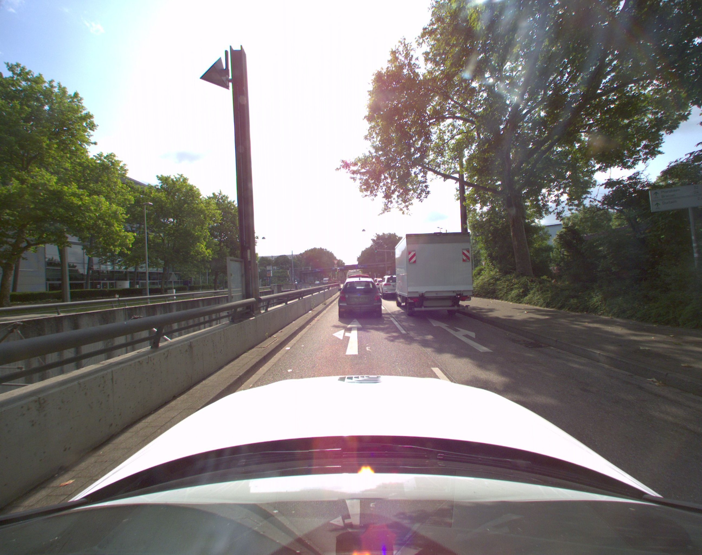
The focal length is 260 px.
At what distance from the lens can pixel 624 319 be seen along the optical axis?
716 cm

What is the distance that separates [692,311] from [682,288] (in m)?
0.62

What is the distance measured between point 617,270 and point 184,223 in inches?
1528

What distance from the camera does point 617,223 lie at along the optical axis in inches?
352

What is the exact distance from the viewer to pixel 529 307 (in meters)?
10.4

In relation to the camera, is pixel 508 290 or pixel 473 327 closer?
pixel 473 327

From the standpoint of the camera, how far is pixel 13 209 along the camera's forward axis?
15602mm

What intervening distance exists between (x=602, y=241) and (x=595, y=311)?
251cm

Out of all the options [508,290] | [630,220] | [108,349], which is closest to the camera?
[630,220]

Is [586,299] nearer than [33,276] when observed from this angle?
Yes

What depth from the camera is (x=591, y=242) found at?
8.86 meters

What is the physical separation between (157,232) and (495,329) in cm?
3488

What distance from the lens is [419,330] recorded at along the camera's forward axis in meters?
7.73

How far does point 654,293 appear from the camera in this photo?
7.05 meters

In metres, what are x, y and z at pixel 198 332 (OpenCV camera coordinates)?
(-2.45, 0.86, 4.09)

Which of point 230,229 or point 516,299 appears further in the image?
point 230,229

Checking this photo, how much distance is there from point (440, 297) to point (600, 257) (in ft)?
17.4

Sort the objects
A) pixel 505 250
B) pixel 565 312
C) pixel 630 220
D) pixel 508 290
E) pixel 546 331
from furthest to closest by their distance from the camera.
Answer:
pixel 505 250 → pixel 508 290 → pixel 565 312 → pixel 630 220 → pixel 546 331

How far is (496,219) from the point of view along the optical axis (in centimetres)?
1733

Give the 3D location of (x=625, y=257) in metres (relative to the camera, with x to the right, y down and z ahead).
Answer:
(8.75, -0.60, 8.52)

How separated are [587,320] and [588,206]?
3.74 meters

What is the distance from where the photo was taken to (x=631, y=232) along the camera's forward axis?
845 centimetres

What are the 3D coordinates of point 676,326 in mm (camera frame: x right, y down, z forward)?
(7374, 1144, 6032)
